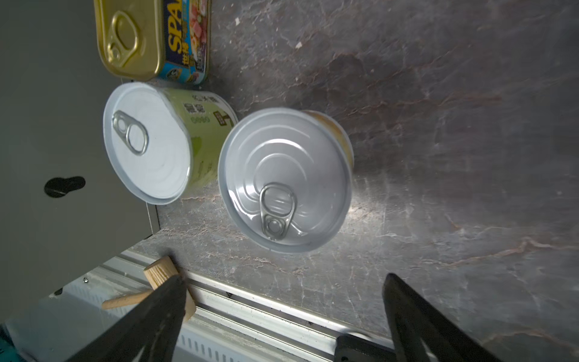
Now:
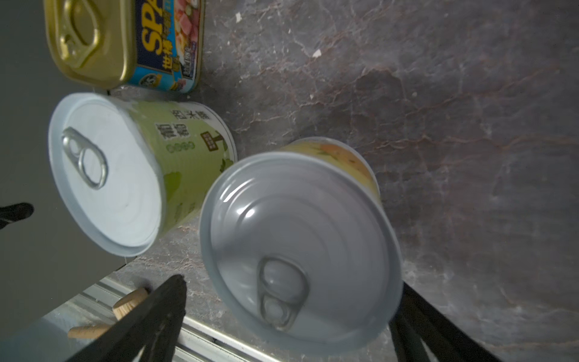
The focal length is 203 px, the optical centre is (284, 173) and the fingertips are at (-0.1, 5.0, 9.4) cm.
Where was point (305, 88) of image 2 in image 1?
[292, 72]
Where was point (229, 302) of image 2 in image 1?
[243, 229]
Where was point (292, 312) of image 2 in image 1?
[286, 223]
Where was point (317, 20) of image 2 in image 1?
[297, 19]
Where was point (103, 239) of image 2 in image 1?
[143, 195]
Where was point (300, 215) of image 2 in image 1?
[287, 152]
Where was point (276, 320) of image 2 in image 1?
[275, 234]
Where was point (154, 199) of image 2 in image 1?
[184, 156]
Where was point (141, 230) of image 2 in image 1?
[174, 183]
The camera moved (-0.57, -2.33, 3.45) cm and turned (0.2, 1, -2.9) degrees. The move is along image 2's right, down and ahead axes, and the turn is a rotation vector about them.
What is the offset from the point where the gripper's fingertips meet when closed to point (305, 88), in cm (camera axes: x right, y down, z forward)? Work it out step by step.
In image 1: (292, 72)
Lens distortion: small, but non-square pixels can throw off triangulation
Estimated depth ≈ 11.7 cm
Right of the camera ≈ 1.2 cm
Down from the camera ≈ -4.6 cm
From the fingertips = (right, down, depth) − fingertips = (1.2, -4.6, 11.7) − (-0.1, 5.0, 9.4) = (1.3, -9.6, 2.3) cm
If I closed now, would that point be between the fingertips? no
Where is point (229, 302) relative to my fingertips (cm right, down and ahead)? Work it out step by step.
In image 1: (243, 229)
Lens distortion: small
With the camera's turn undone = (243, 229) rotated by (-0.2, -1, 2.9) degrees = (236, 228)
Parallax in y = 228 − 302 = -74 px
Pixels from centre = 228 − 173 = 55 px
Depth = (focal length × move down − pixels from centre × move ahead) ÷ parallax = (203 × (-2.33) − 55 × 3.45) ÷ (-74) = (-472.99 − 189.75) ÷ (-74) = -662.74 ÷ (-74) = 9.0 cm
Right of the camera ≈ -2.4 cm
Down from the camera ≈ 5.4 cm
From the fingertips = (right, down, depth) − fingertips = (-2.4, 5.4, 9.0) − (-0.1, 5.0, 9.4) = (-2.3, 0.4, -0.4) cm
If I closed now, would that point be between the fingertips? maybe
